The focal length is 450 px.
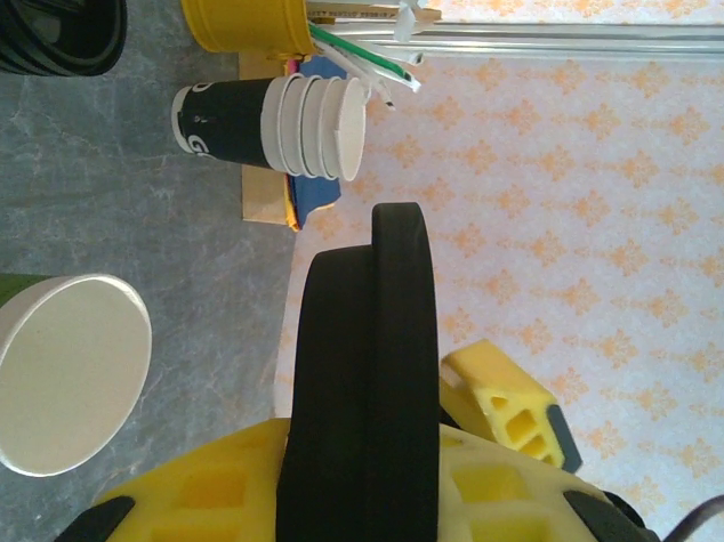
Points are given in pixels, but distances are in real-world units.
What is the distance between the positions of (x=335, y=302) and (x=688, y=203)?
0.800 meters

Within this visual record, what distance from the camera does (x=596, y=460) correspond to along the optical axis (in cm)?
69.6

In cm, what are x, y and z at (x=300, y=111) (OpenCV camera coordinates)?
(-4.9, -12.7, 35.6)

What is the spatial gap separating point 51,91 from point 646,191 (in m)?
0.767

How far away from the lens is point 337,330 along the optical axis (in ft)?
0.249

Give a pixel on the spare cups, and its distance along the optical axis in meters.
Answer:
(281,118), 0.362 meters

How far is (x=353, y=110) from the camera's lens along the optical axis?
1.251ft

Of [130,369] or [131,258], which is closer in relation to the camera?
[130,369]

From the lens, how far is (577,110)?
72.8cm

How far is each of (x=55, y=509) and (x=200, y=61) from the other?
0.400m

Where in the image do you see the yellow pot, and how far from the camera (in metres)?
(247, 21), 0.389 metres

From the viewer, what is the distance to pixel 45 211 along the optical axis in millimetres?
287

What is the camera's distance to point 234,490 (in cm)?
6.7

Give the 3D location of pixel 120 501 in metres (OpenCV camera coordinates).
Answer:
(-0.033, 0.031, 0.060)

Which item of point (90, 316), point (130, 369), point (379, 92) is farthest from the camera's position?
point (379, 92)

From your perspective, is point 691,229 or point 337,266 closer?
point 337,266

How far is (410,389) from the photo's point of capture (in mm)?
62

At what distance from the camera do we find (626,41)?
0.696 meters

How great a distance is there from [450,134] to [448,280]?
249mm
